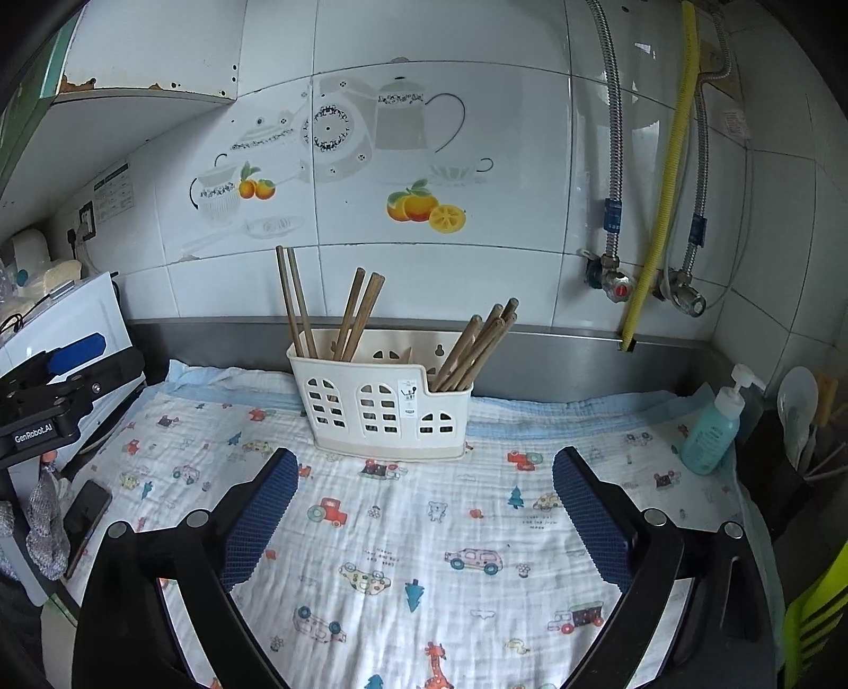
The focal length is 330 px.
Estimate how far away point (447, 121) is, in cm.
31.3
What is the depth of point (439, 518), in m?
0.312
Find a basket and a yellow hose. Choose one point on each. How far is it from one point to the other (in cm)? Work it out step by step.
Basket: at (372, 405), depth ~ 33.6 cm
Yellow hose: at (663, 235), depth ~ 31.4 cm
Difference across the image ~ 42.0 cm
Depth difference = 33.6 - 31.4 = 2.2 cm
Total distance = sqrt(difference across the image**2 + depth difference**2) = sqrt(42.0**2 + 2.2**2) = 42.1 cm
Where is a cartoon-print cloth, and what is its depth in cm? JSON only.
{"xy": [407, 575], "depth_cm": 25.5}
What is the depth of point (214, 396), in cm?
47.4
